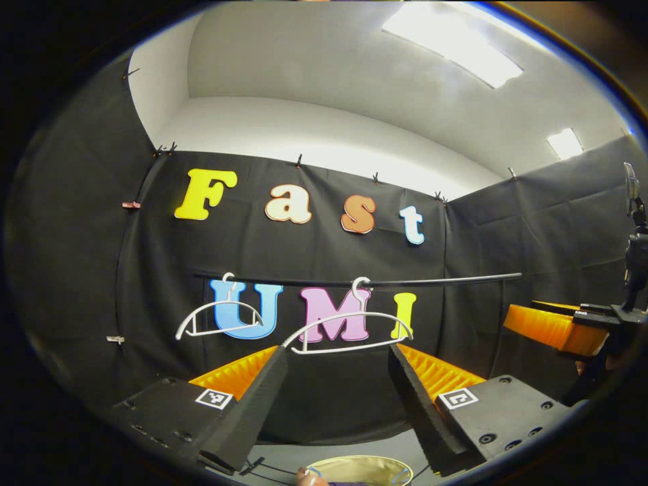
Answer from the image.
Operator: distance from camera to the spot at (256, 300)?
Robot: It's roughly 89.3 centimeters from the lens.
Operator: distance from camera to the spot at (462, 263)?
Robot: It's roughly 109.5 centimeters from the lens.
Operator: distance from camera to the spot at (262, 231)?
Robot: It's roughly 99.1 centimeters from the lens.
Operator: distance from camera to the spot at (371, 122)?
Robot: It's roughly 198.4 centimeters from the lens.
